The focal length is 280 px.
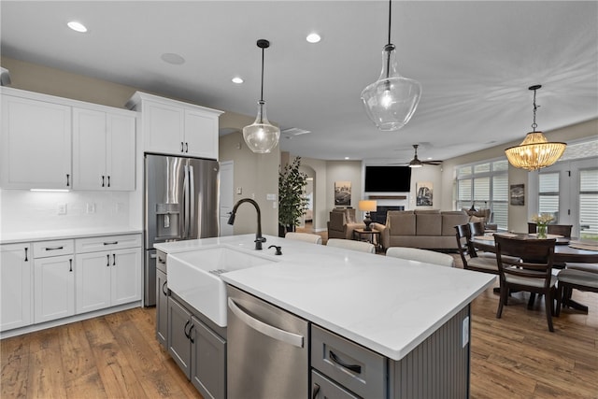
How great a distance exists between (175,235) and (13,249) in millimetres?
1370

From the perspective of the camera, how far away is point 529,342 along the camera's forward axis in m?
2.52

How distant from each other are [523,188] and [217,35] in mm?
7175

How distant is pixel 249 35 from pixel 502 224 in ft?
26.4

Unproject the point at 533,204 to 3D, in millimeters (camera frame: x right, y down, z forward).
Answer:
(5109, 102, 6184)

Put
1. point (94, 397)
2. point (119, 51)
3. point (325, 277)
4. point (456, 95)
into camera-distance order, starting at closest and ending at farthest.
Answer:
point (325, 277) → point (94, 397) → point (119, 51) → point (456, 95)

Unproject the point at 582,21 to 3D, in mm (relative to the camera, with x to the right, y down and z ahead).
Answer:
(2197, -1382, 2203)

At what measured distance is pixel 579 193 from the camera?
5.14m

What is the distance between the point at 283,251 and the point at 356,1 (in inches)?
73.2

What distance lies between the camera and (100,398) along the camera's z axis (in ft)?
5.96

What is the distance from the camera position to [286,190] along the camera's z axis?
6.24 metres

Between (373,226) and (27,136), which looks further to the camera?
(373,226)

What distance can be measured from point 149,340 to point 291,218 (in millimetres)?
3945

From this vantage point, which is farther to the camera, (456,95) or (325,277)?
(456,95)

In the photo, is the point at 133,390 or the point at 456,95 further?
the point at 456,95

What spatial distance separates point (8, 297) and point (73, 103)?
1.93 m

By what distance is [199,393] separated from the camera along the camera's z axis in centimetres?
186

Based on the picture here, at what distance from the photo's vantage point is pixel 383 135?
6453 mm

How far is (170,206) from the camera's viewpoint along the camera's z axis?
3.36m

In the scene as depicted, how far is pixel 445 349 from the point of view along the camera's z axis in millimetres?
1133

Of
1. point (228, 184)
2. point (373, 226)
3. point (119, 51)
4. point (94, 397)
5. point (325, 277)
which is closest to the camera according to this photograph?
point (325, 277)

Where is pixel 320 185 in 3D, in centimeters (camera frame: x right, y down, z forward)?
(82, -52, 1056)

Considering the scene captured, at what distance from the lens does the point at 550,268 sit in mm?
2689
